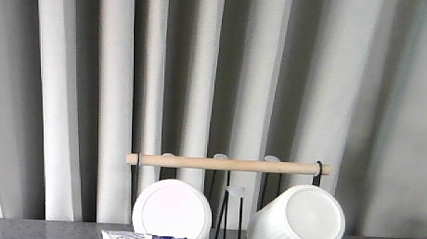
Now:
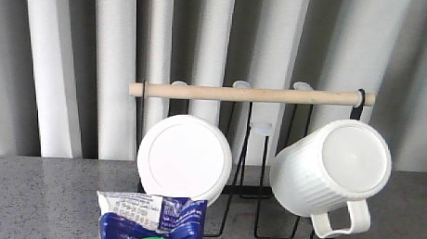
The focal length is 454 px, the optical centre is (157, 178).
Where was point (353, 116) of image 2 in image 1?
[314, 183]
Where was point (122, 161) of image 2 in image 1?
[118, 224]
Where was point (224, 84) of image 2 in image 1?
[207, 156]
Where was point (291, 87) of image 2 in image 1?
[264, 159]
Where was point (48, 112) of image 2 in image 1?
[54, 180]
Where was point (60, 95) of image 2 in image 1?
[66, 166]
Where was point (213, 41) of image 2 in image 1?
[198, 121]
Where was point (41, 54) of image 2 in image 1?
[51, 130]
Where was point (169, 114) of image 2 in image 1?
[159, 179]
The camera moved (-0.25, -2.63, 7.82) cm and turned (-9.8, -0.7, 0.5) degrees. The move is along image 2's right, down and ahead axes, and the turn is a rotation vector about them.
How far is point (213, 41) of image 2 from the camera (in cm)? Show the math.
In image 1: (198, 121)
Lens distortion: small
Corrected for the turn = (198, 121) rotated by (9.8, 0.7, -0.5) degrees = (204, 39)
Shift in x = 204 - 213 = -9 px, too small to triangulate
Estimated depth ~ 55.6 cm
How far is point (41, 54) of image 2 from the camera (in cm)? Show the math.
In image 1: (51, 130)
Lens distortion: small
Corrected for the turn = (51, 130) rotated by (9.8, 0.7, -0.5) degrees = (53, 50)
Shift in x = 53 - 41 = 12 px
Pixels from centre = 53 - 157 = -104 px
Depth = (focal length * move right - pixels from centre * move ahead) / shift = (454 * (-0.25) - (-104) * 7.82) / 12 = (-113.5 - (-813.28)) / 12 = 699.78 / 12 = 58.3 cm
